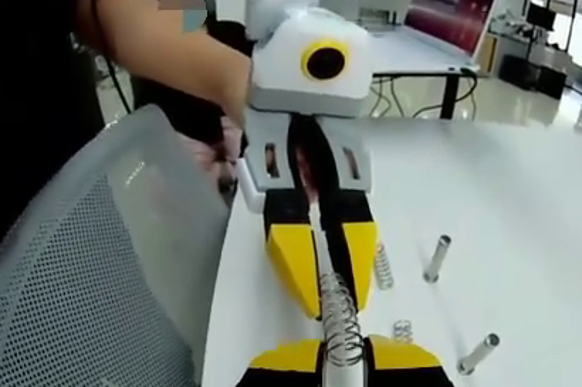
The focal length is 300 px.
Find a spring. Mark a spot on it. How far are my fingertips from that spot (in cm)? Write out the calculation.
Where the fingertips would meet: at (343, 345), depth ~ 12.5 cm
Spring: at (339, 312), depth ~ 13.3 cm
Forward = object depth - fingertip depth = 13.3 - 12.5 = 0.8 cm
Right of the fingertips ~ -0.1 cm
Down from the fingertips ~ -1.3 cm
Straight-line distance = sqrt(forward**2 + right**2 + down**2) = sqrt(0.8**2 + (-0.1)**2 + (-1.3)**2) = 1.5 cm
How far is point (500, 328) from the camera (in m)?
0.249
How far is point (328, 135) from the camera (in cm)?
19.3
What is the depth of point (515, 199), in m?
0.414
